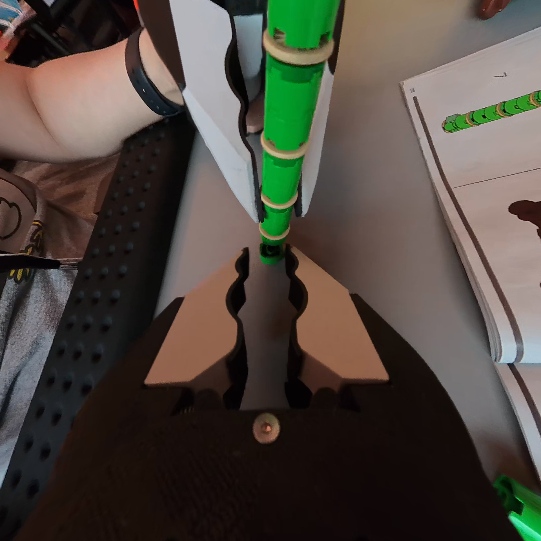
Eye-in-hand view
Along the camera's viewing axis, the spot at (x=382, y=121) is 16.6 cm out.
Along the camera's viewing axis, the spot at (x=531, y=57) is 13.8 cm out.
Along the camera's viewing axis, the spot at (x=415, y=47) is 17.5 cm out.
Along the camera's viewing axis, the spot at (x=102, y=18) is 158.4 cm out.
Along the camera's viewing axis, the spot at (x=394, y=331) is 7.8 cm out.
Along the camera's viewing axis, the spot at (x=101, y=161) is 197.6 cm out.
